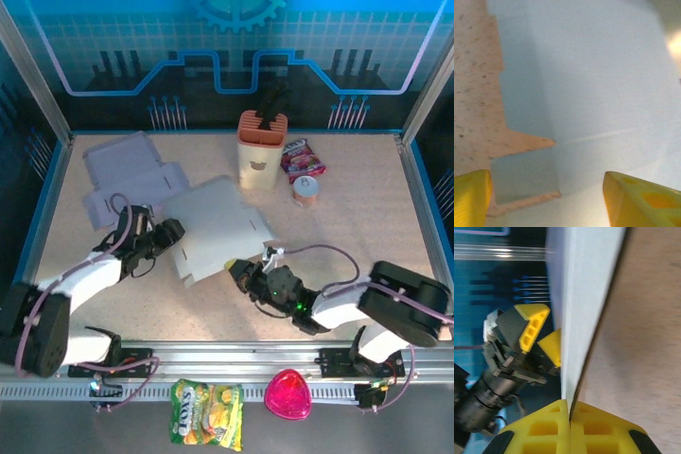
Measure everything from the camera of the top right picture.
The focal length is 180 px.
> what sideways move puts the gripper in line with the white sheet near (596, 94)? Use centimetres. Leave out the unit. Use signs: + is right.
+5.9
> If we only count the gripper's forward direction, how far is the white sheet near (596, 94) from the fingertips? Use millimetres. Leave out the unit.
140
